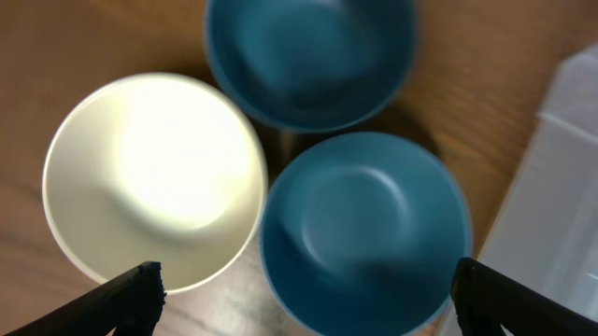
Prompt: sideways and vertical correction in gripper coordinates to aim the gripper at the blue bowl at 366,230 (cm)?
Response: right 6.6 cm and down 11.6 cm

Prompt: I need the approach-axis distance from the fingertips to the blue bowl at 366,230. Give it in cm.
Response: 17.4 cm

